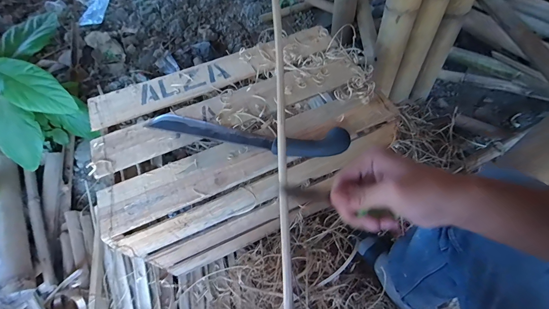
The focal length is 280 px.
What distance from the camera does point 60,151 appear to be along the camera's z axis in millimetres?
954

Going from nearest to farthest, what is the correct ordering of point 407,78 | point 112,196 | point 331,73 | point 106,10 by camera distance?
point 112,196, point 331,73, point 407,78, point 106,10

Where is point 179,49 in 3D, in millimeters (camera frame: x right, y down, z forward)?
(-442, -488, 1282)

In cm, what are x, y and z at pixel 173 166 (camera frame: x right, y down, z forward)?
(-18.9, 2.2, 51.7)

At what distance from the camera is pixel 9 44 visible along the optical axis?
777 mm

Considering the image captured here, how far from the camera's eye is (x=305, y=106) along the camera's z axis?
3.140 ft

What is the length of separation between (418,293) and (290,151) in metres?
0.396

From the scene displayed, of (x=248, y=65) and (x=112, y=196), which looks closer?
(x=112, y=196)

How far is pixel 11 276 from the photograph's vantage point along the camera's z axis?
0.641 metres

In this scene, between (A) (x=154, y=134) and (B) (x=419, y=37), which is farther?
(B) (x=419, y=37)

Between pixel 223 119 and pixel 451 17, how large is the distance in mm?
663

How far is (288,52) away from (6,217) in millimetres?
866

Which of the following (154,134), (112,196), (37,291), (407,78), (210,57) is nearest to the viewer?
(112,196)

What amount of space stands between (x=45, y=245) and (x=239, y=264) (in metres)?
0.543

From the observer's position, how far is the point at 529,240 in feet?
0.928

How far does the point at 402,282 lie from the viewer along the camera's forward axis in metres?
0.600

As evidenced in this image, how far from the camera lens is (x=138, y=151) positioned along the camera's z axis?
0.536 m

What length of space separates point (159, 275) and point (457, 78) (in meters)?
1.121

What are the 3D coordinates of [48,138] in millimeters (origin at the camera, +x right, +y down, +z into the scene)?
(-799, -58, 976)

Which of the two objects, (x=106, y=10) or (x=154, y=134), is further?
(x=106, y=10)

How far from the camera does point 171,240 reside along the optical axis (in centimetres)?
54.1

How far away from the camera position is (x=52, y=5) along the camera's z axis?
4.584ft

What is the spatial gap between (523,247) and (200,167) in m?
0.462
